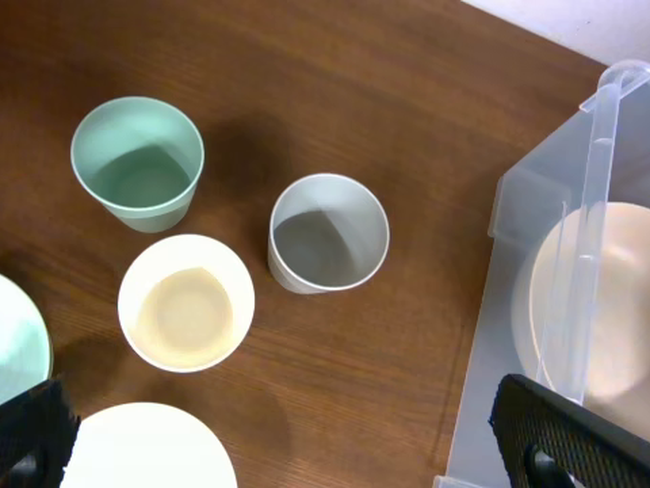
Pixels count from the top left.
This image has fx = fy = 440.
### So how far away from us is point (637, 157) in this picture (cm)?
about 37.3 cm

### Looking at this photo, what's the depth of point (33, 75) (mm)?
about 340 mm

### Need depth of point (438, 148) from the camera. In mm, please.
about 421 mm

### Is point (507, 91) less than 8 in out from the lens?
no

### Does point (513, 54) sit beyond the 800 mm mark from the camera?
no

